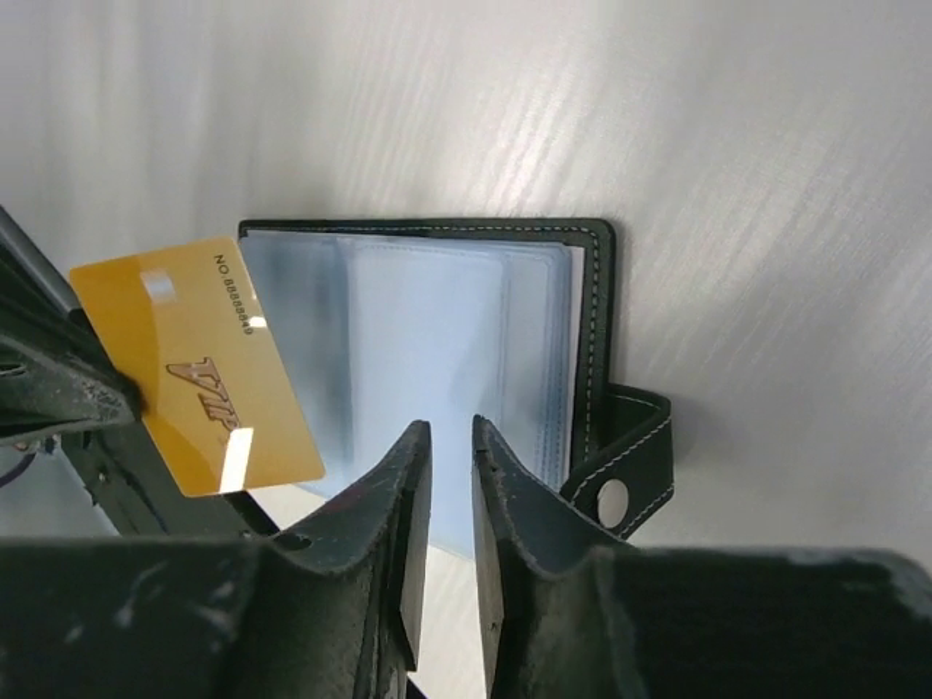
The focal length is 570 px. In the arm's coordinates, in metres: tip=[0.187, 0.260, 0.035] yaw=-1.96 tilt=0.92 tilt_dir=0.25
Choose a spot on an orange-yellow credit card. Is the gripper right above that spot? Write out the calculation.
Orange-yellow credit card: pixel (176, 316)
Spot straight below the gripper: (494, 415)
Offset right in the picture ≈ -0.085 m
Offset up in the picture ≈ 0.026 m
Picture right, in the arm's axes = (cos(yaw), sin(yaw)) = (cos(-1.96), sin(-1.96)) = (-0.379, -0.925)
Picture up, in the arm's axes = (-sin(yaw), cos(yaw)) = (0.925, -0.379)
Move = offset right × picture right + offset up × picture up = -0.085 × (-0.379, -0.925) + 0.026 × (0.925, -0.379) = (0.056, 0.069) m
Goal = tip + move = (0.187, 0.260) + (0.056, 0.069) = (0.243, 0.329) m
Distance to move = √(0.056² + 0.069²) = 0.089 m
Lined up (within 0.02 m)? 0.089 ≥ 0.02, so no
